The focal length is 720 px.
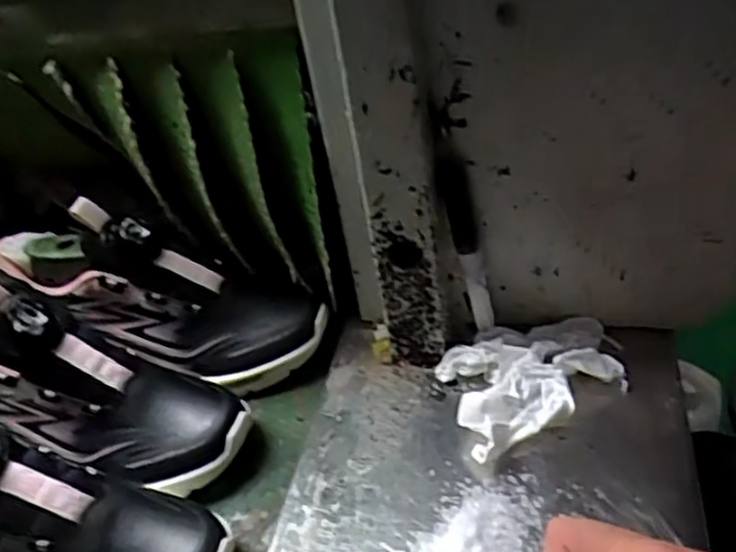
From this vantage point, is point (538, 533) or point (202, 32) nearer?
point (538, 533)

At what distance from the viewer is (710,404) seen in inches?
39.81

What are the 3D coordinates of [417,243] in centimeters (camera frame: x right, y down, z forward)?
(3.0, -2.0, 43.9)

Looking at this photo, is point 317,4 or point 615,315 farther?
point 615,315

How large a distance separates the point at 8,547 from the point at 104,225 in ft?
0.705

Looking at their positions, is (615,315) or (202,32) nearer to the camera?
(202,32)

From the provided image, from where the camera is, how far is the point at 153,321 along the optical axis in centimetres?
52.8

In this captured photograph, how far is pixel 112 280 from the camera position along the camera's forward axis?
1.684ft

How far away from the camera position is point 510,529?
0.394 metres

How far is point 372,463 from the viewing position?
0.444 metres

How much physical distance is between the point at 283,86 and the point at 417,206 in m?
0.111

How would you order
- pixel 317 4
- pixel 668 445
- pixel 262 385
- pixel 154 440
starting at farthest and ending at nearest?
pixel 262 385 > pixel 154 440 > pixel 668 445 > pixel 317 4

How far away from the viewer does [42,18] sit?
17.33 inches

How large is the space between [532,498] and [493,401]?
62mm

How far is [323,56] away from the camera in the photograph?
39.1 cm

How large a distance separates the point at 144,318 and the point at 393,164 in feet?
0.770

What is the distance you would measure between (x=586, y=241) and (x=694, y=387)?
2.186 ft

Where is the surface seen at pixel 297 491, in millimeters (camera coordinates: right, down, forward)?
(-42, 130, 435)

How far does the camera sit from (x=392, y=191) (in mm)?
417

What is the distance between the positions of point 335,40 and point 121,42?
159mm

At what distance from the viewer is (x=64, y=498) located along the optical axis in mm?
400

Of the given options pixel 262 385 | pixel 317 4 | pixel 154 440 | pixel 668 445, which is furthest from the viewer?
pixel 262 385

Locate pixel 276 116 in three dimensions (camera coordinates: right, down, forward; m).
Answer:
(-0.057, -0.099, 0.451)
